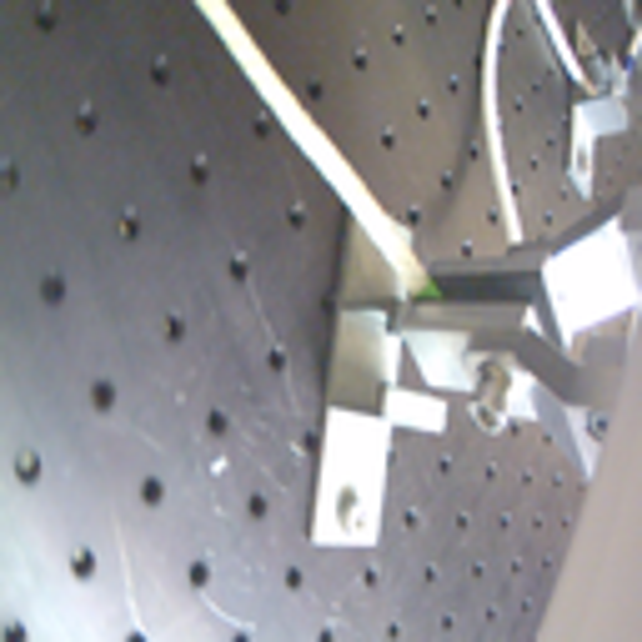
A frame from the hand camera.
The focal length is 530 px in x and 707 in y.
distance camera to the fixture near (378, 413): 0.154 metres.
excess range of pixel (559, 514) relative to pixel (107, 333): 0.142 metres.
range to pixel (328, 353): 0.175 metres.
